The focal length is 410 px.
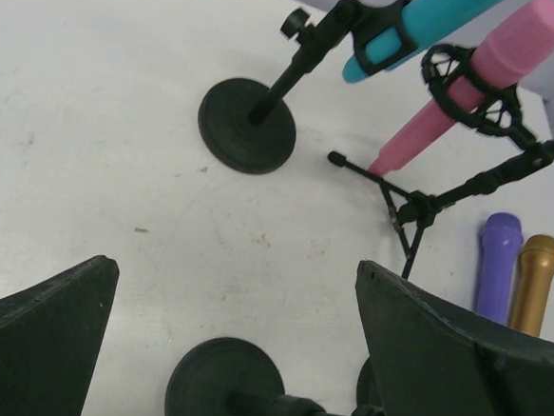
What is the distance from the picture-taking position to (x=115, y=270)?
148 millimetres

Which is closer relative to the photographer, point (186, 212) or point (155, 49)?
point (186, 212)

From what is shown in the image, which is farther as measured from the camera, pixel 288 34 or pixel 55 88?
pixel 55 88

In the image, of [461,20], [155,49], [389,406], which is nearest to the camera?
[389,406]

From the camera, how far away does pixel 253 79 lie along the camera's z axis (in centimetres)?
49.5

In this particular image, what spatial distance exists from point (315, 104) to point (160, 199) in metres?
0.244

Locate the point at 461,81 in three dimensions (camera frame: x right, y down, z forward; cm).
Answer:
(15.5, -10.7, 36.1)

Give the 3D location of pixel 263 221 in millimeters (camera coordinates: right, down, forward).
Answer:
(-15, 14, 439)

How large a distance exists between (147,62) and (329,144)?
23.2 centimetres

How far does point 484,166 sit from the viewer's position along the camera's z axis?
65.5cm

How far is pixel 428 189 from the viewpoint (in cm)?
57.6

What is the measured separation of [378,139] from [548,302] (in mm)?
352

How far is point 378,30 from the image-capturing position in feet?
0.977

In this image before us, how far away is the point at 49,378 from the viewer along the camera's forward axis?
97 millimetres

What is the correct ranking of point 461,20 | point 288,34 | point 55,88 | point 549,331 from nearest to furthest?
point 461,20
point 288,34
point 55,88
point 549,331

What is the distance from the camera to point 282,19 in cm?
55.2

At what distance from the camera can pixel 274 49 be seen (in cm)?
52.7

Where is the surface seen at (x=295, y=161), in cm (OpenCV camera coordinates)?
(2.0, -5.4, 48.5)

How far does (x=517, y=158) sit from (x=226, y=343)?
307mm

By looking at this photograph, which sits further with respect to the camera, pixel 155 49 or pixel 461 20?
pixel 155 49

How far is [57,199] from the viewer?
1.139 feet

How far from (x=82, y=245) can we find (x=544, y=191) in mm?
713

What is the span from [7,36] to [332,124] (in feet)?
1.198
